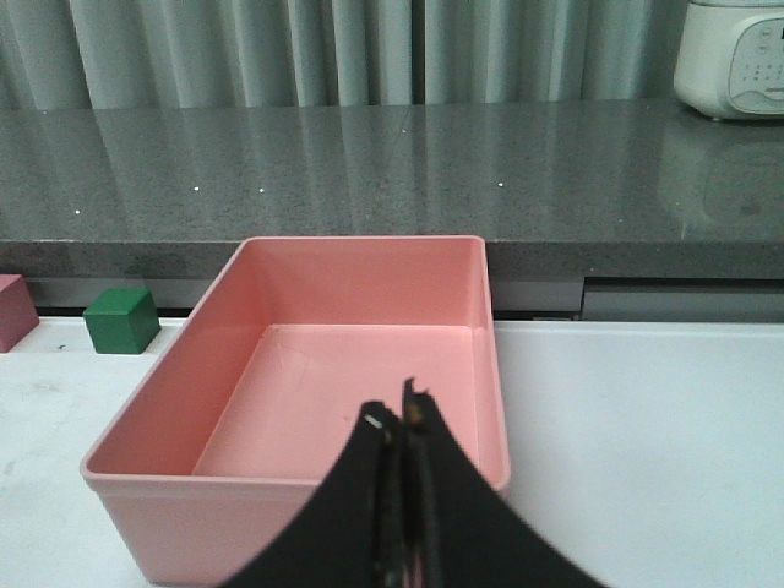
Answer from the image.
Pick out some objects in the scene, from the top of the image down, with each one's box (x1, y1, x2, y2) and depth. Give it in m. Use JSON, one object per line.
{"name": "gray curtain", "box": [0, 0, 687, 109], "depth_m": 1.200}
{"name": "white rice cooker", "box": [674, 0, 784, 119], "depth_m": 0.857}
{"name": "pink plastic bin", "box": [82, 236, 510, 584], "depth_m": 0.502}
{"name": "green block", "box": [83, 289, 160, 354], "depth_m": 0.593}

